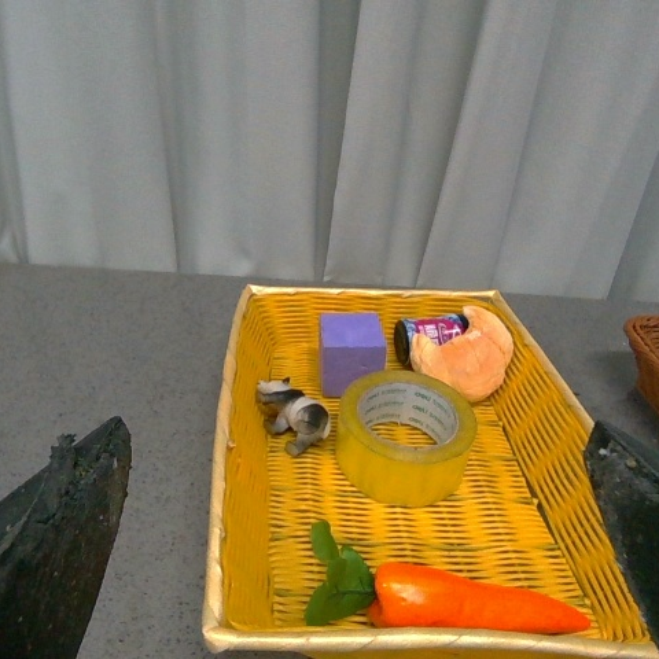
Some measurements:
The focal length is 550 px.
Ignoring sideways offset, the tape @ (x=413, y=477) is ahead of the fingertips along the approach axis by 9 in.
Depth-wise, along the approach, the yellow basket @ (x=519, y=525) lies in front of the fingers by 8 in.
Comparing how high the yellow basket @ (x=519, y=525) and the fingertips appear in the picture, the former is lower.
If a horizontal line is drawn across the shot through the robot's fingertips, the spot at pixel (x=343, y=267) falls above it.
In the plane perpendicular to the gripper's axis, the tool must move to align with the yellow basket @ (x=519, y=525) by 6 in right and 10 in down.
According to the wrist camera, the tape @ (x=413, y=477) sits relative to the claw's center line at 9 in down.
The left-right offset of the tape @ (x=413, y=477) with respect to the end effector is 3 in right.
